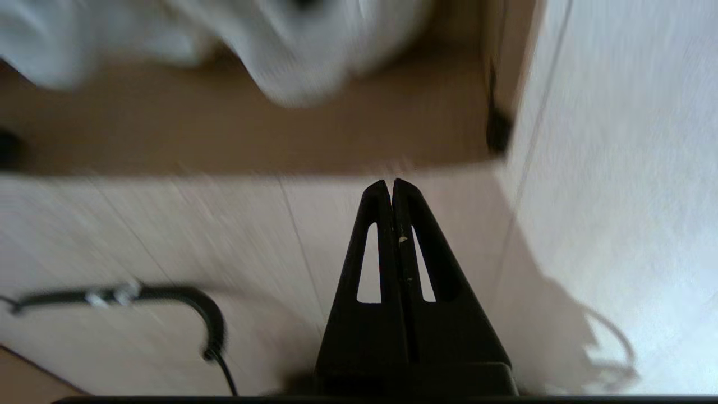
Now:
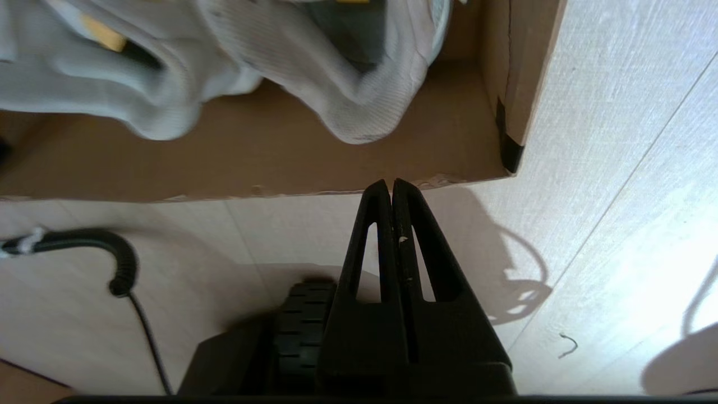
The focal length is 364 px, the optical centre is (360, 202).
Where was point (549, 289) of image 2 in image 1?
[635, 372]
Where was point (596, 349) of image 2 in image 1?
out of view
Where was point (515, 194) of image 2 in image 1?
[607, 281]
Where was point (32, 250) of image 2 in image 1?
[129, 303]
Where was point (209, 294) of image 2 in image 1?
[276, 348]
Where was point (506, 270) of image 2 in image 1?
[587, 350]
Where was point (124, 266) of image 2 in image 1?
[213, 330]
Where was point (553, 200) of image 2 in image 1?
[648, 289]
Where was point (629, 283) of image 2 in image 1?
out of view
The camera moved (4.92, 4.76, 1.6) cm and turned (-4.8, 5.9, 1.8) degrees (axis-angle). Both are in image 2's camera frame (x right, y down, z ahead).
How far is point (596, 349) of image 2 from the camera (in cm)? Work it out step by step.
In image 1: out of view, so can't triangulate
Depth ≈ 63.7 cm
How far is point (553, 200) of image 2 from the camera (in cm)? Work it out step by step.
In image 1: (648, 289)
Lens distortion: small
Corrected for the turn = (648, 289) rotated by (4.8, -5.9, -1.8) degrees = (590, 245)
Disparity in y = 245 - 200 = 45 px
Pixels from centre = 245 - 202 = 43 px
Depth = (focal length · move down - pixels from centre · move ahead) / disparity = (364 · 4.76 - 43 · 1.6) / 45 = (1732.64 - 68.8) / 45 = 1663.84 / 45 = 37.0 cm
